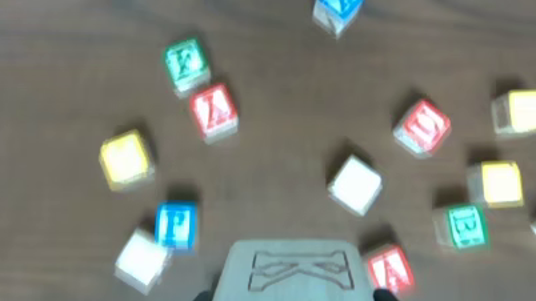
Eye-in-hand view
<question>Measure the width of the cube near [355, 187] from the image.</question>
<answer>Around 3.5 cm</answer>
